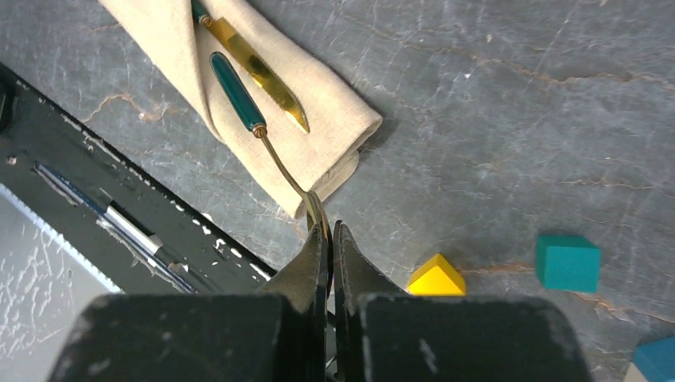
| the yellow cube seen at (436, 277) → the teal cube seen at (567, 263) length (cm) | 7 |
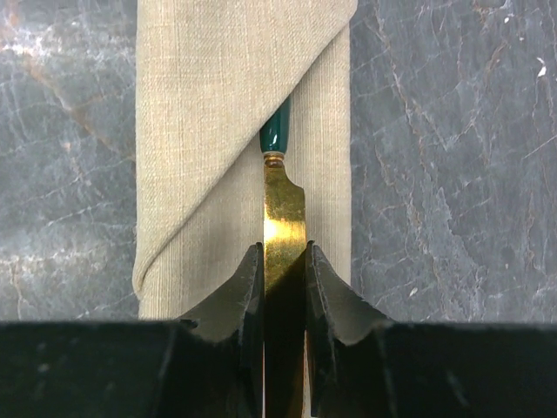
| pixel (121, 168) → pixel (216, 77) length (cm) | 5 |
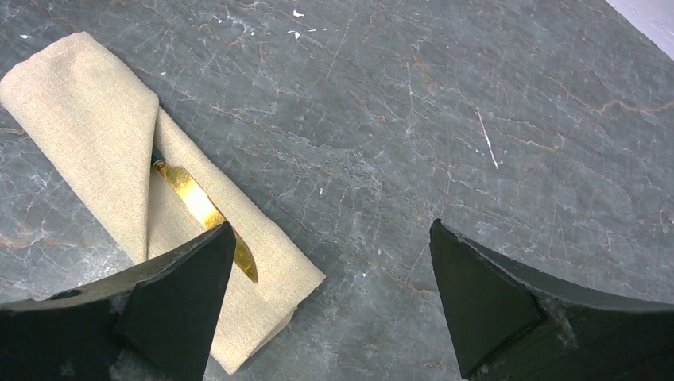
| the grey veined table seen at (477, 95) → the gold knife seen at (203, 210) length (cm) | 30 |
